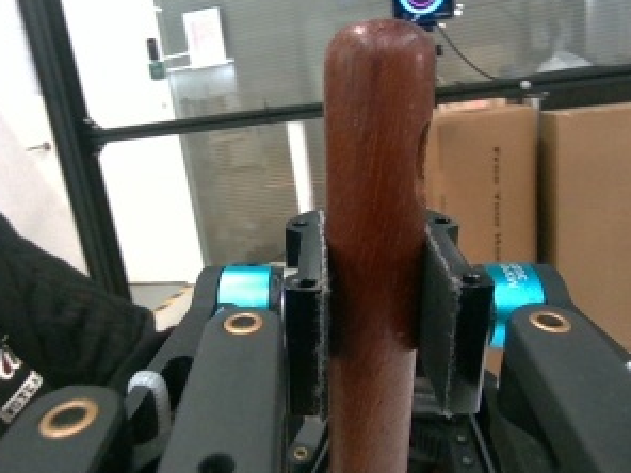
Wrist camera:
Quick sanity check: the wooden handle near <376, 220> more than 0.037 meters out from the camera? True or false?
True
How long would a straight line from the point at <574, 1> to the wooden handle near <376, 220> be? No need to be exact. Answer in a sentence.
The point at <574, 1> and the wooden handle near <376, 220> sit about 2.8 meters from each other.
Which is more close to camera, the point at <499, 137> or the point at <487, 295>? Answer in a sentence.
Of the point at <487, 295> and the point at <499, 137>, the one nearer the lens is the point at <487, 295>.
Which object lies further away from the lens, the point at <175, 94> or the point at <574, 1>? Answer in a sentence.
As for the point at <175, 94> and the point at <574, 1>, the farther away is the point at <175, 94>.
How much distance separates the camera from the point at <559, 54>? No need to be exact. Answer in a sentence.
Along the camera's viewing axis, the point at <559, 54> is 2.4 meters out.
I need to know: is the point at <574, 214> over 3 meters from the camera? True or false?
False
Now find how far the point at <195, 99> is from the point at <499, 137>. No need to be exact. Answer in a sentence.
As the crow flies, the point at <499, 137> to the point at <195, 99> is 1.9 meters.
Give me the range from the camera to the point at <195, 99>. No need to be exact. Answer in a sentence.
The distance from the camera to the point at <195, 99> is 2.8 meters.
